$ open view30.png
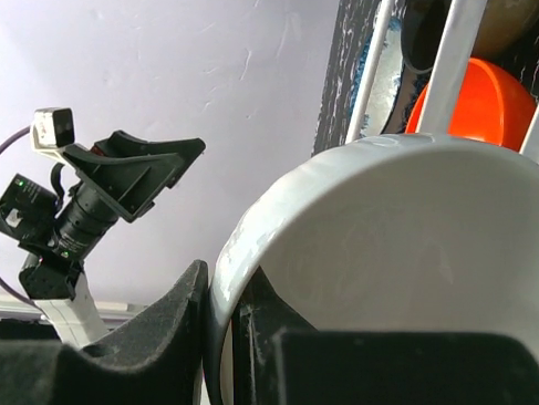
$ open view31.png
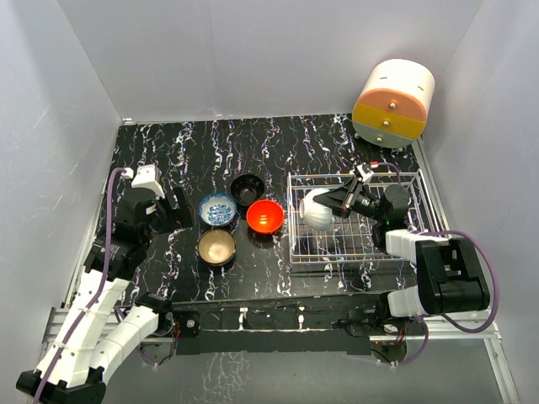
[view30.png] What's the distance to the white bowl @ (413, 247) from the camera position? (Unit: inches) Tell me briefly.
The depth is 6.2 inches.
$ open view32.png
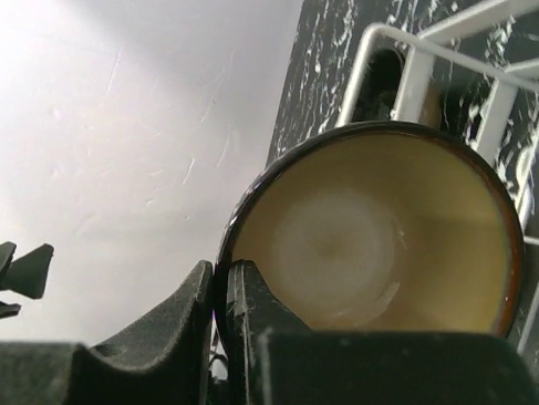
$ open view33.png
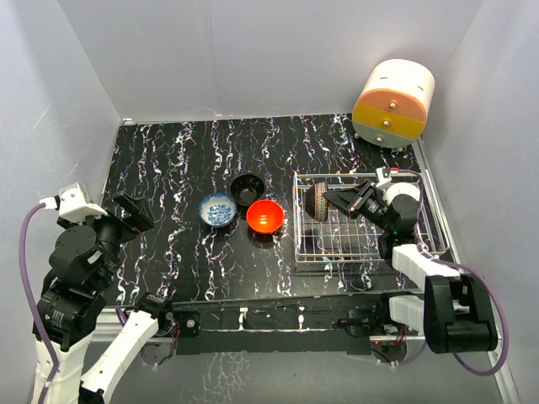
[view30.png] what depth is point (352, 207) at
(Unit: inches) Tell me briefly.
Its depth is about 5.8 inches.
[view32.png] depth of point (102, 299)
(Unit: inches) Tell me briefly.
It's roughly 34.1 inches from the lens.
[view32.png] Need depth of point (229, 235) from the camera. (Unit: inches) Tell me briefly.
Around 5.5 inches.
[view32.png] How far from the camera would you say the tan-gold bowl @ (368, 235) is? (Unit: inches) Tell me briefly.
I'd estimate 6.8 inches.
